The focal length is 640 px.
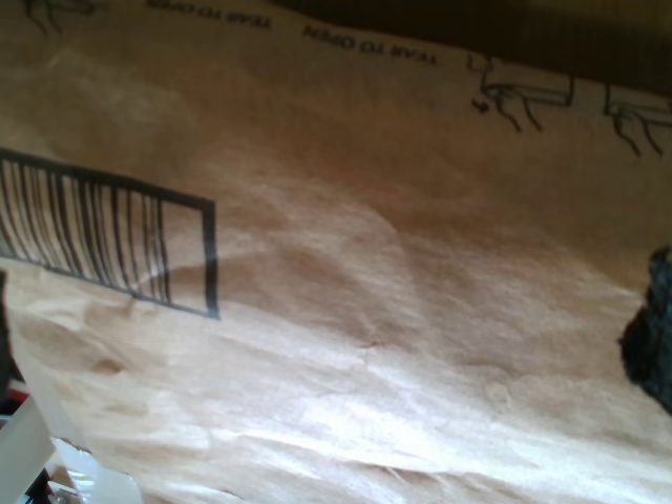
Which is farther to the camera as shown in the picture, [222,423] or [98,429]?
[98,429]

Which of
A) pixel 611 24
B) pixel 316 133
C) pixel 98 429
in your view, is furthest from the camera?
pixel 98 429

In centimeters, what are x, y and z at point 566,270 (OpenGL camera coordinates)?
(4.5, -0.3, -12.4)

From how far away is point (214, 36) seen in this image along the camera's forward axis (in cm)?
12.9

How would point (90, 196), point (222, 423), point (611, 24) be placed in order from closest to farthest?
point (90, 196) → point (611, 24) → point (222, 423)

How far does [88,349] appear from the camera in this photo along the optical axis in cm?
21.8

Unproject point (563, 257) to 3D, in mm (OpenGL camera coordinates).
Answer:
(44, 0, -123)

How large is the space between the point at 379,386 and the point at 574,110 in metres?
0.083

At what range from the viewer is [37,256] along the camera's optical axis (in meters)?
0.169

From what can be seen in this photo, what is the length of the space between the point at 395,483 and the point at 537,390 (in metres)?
0.111

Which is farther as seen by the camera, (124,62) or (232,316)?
(232,316)

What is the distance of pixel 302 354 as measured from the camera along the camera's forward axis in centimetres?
16.6

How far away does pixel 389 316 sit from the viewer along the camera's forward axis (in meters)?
0.143

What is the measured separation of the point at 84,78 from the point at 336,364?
0.089 m

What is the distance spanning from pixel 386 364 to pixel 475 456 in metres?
0.056

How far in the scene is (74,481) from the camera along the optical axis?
0.364 meters

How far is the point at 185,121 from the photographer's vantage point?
0.133 metres

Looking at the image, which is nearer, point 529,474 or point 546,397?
point 546,397

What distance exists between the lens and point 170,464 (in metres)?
0.295

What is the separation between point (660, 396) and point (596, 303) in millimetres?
21

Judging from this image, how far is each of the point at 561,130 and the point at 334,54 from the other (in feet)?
0.149

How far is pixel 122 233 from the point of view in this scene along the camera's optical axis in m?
0.152

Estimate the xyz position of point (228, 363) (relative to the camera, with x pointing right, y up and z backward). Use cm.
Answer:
(-3.1, -3.1, -18.6)
